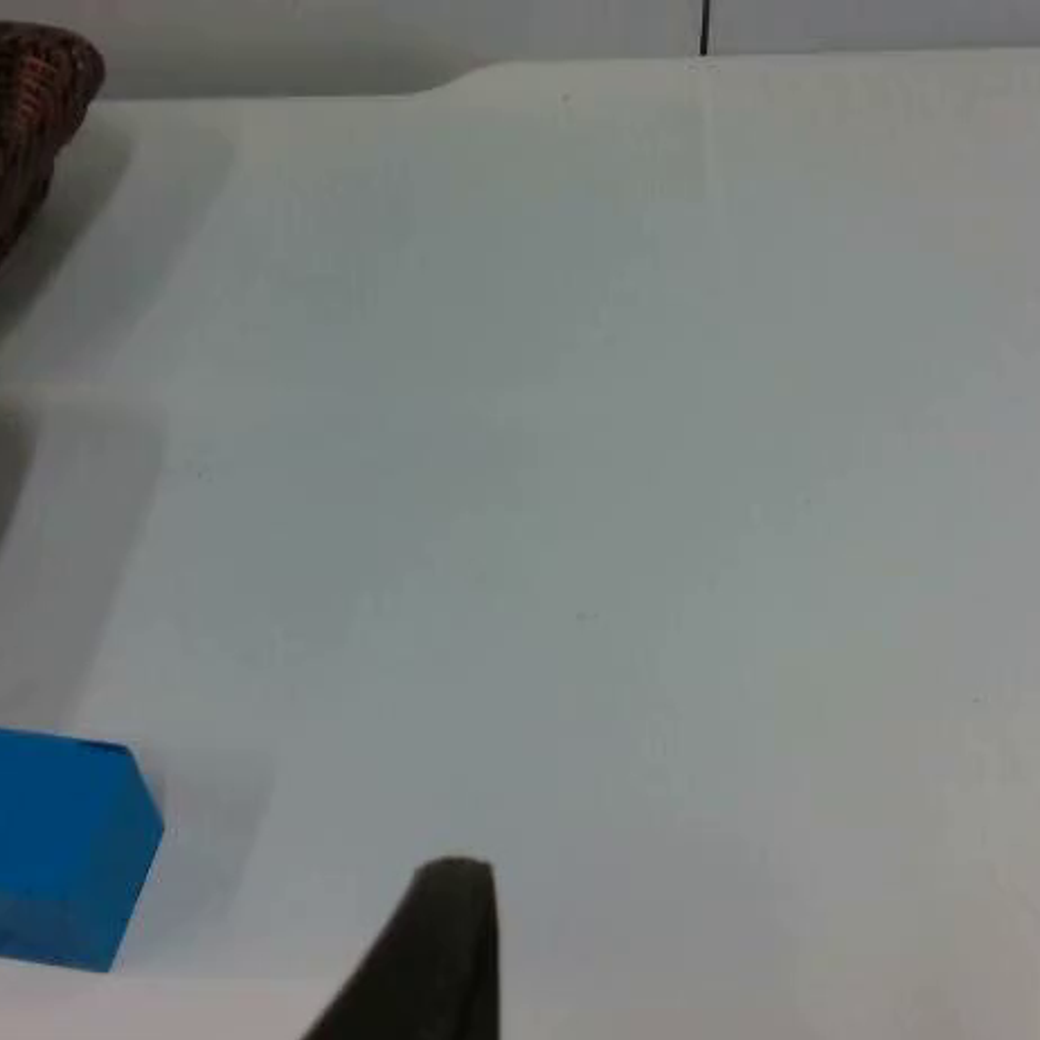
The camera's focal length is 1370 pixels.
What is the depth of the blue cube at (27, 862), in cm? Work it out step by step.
Real size ≈ 6.6 cm
Endpoints: (12, 957), (49, 735)
Apparent size = √((49 − 12)² + (957 − 735)²) = 225 px
Depth = focal length × real size / apparent size = 1370 × 6.6 / 225 = 40.2 cm
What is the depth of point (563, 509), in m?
0.522
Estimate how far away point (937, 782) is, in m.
0.442
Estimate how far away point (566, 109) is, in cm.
69.4
